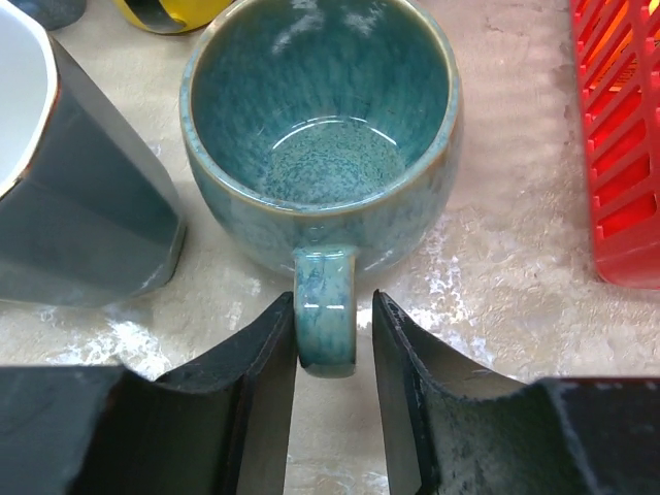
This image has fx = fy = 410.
Q: Of the statements the handle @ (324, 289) is nearer or the teal glazed mug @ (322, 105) is nearer, regarding closeness to the lens, which one holds?
A: the handle is nearer
Q: Which statement about distance from the camera is false: the handle is nearer or the teal glazed mug is nearer?
A: the teal glazed mug is nearer
